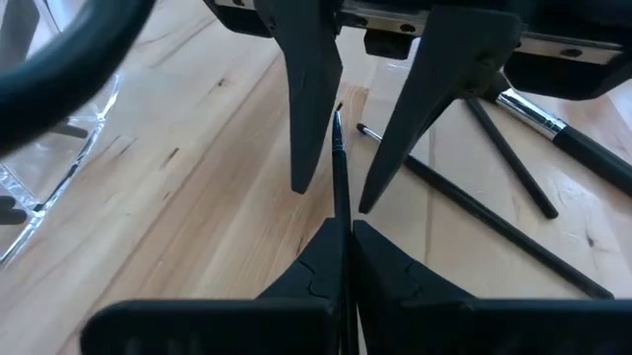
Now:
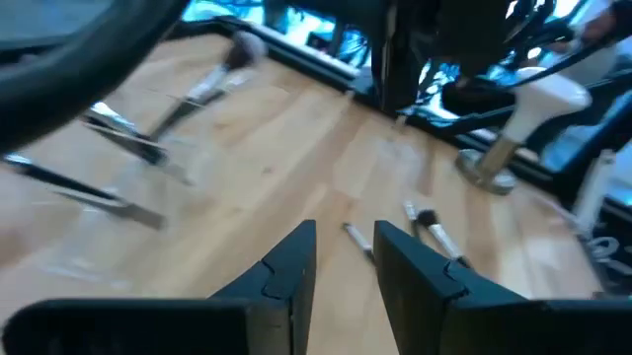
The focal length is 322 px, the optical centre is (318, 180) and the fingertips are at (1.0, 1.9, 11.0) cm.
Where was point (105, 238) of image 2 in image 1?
out of view
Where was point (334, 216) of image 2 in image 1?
[347, 113]
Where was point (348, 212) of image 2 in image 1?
[363, 104]
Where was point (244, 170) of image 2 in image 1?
[185, 87]
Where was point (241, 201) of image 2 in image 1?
[179, 139]
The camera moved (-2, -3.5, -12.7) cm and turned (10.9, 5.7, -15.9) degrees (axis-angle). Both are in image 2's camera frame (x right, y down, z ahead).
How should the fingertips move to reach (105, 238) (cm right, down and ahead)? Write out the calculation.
Same point in image 1: out of view, so can't triangulate
Depth by eye ~ 23.7 cm
Right of the camera ~ -15.9 cm
Down from the camera ~ 4.3 cm
From the fingertips = (right, down, depth) - fingertips = (-15.9, 4.3, 23.7) - (1.0, 1.9, 11.0) = (-16.9, 2.4, 12.7) cm
Between the fingers? no
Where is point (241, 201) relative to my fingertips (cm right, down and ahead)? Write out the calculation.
Same point in image 1: (179, 139)
Lens distortion: small
Corrected for the turn = (179, 139) rotated by (-10.9, -5.7, 15.9) degrees = (151, 157)
Shift in x = 151 - 241 = -90 px
Pixels from centre = 151 - 318 = -167 px
Depth = (focal length * move right - pixels from centre * move ahead) / shift = (322 * (-2) - (-167) * (-12.7)) / (-90) = (-644 - 2120.9) / (-90) = -2764.9 / (-90) = 30.7 cm
Right of the camera = (x - centre x) * depth / focal length = (241 - 318) * 30.7 / 322 = -7.3 cm
Down from the camera = (y - centre y) * depth / focal length = (201 - 180) * 30.7 / 322 = 2.0 cm
From the fingertips = (right, down, depth) - fingertips = (-7.3, 2.0, 30.7) - (1.0, 1.9, 11.0) = (-8.3, 0.1, 19.7) cm
Between the fingers? no
